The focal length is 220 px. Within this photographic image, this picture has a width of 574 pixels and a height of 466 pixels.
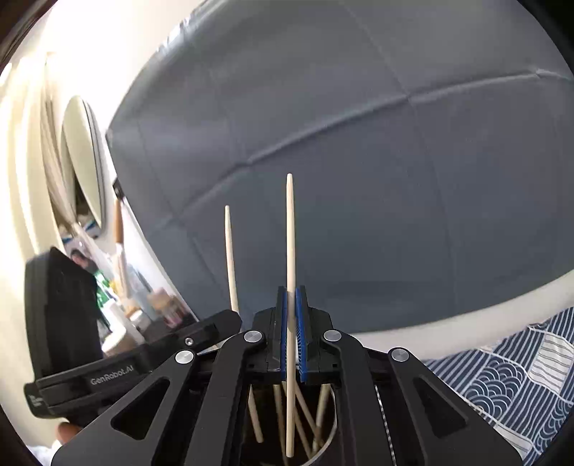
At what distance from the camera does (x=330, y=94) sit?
0.637 ft

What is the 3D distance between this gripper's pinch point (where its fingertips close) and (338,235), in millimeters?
157

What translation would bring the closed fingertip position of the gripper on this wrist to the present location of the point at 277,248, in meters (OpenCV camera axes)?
(-0.013, -0.021, 0.185)

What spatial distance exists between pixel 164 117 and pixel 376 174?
1.125ft

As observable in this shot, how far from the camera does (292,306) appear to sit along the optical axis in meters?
0.118

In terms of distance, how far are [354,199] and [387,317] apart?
0.190 m

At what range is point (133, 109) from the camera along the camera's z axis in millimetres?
315

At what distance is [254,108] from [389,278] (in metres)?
0.275

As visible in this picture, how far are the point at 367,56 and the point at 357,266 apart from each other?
0.833 feet

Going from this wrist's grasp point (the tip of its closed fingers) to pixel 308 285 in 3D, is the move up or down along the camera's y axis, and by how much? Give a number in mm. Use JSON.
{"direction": "down", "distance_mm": 34}

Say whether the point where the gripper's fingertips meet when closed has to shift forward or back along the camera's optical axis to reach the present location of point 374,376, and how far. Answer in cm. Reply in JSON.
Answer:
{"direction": "back", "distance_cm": 6.2}

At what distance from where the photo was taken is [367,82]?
0.173 meters

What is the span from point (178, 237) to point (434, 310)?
470 mm

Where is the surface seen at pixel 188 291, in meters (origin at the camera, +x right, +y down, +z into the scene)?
(-0.234, 0.128, 0.487)

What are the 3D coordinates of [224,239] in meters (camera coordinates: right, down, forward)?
(-0.101, 0.002, 0.350)

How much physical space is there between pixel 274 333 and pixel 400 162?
20.5cm

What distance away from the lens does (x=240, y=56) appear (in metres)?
0.204

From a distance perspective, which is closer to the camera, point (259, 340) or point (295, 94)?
point (259, 340)

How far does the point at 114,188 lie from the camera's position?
1.517 ft

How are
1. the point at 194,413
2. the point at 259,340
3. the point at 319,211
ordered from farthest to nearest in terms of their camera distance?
the point at 319,211 > the point at 259,340 > the point at 194,413

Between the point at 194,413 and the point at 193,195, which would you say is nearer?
the point at 194,413

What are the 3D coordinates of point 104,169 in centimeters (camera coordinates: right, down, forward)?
(-52.1, -19.7, 45.4)

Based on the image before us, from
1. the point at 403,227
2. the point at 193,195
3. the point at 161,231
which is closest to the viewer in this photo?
the point at 403,227

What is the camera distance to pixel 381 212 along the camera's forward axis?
232mm

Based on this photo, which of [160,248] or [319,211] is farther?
[160,248]

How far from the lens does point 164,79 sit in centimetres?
26.0

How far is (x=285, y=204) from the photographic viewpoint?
0.276 meters
